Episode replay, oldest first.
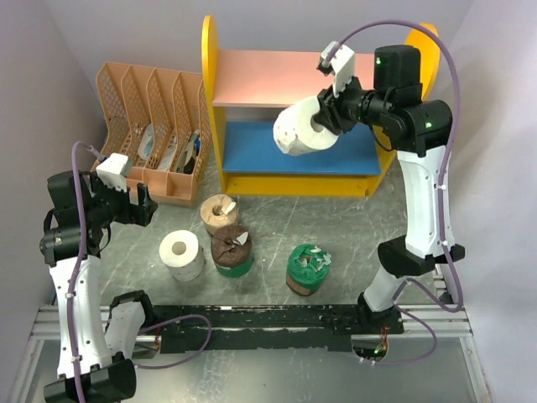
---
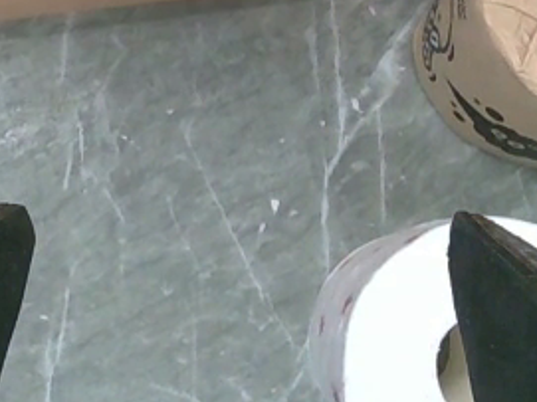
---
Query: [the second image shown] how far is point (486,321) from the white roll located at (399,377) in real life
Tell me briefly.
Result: Around 153mm, point to point.
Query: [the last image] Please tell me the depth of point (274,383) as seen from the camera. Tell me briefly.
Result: I'd estimate 390mm.
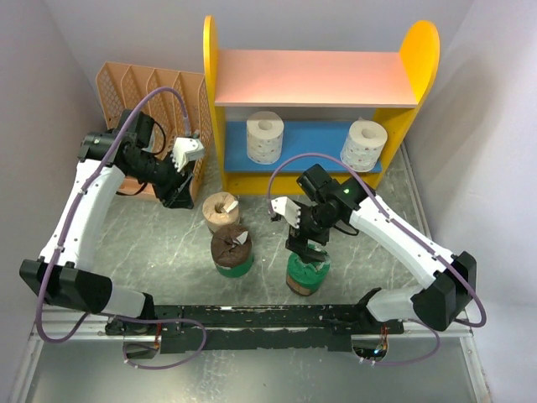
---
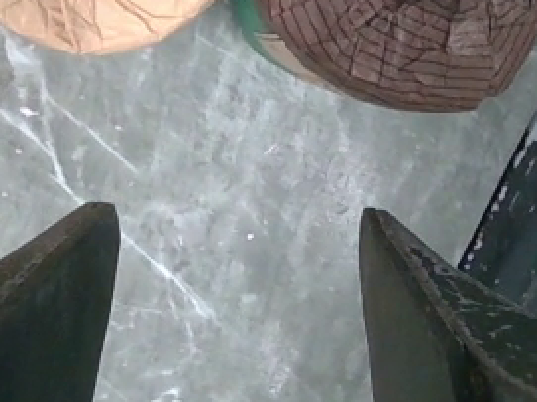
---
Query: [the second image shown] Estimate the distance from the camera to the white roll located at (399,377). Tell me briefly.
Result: Estimated at 278mm.
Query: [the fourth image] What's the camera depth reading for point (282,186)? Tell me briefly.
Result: Close to 413mm.
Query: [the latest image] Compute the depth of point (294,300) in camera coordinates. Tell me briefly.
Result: Maybe 430mm.
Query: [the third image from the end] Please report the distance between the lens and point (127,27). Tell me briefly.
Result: The depth is 402mm.
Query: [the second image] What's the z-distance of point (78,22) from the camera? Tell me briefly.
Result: About 400mm from the camera.
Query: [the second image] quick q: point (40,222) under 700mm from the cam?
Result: Yes
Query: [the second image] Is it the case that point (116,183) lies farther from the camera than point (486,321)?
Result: Yes
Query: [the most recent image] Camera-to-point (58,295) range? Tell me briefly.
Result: Roughly 118mm from the viewpoint.
